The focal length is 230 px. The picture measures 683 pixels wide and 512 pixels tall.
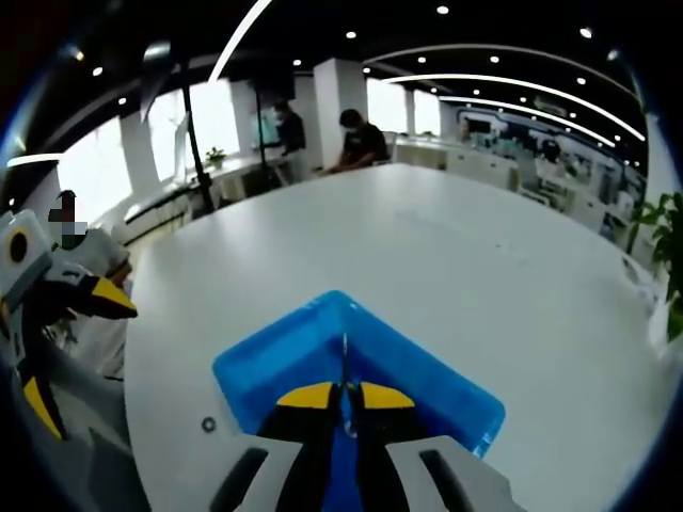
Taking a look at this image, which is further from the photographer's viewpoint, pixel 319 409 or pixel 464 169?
pixel 464 169

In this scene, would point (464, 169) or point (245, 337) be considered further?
point (464, 169)

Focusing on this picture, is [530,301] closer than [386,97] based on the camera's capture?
Yes

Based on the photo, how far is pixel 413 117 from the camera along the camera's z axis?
4.498 meters

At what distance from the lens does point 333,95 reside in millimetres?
2898

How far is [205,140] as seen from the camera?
2.867m

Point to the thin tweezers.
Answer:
(344,368)

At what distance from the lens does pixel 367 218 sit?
0.459 m

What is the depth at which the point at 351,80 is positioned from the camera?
2.813m

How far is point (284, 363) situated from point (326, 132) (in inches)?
165.14

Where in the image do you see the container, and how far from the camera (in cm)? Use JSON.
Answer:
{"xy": [427, 378], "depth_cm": 13.7}

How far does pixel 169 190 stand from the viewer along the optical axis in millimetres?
602

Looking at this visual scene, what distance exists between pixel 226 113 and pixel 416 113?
14.513 feet

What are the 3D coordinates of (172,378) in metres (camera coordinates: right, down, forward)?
(-0.185, 0.113, 0.173)

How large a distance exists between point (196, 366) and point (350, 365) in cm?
16.3

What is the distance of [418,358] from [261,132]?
193.2cm

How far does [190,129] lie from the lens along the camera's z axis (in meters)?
0.554

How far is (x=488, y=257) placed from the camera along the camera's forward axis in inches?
12.42

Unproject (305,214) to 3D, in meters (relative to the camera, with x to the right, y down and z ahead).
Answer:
(-0.087, -0.135, 0.501)
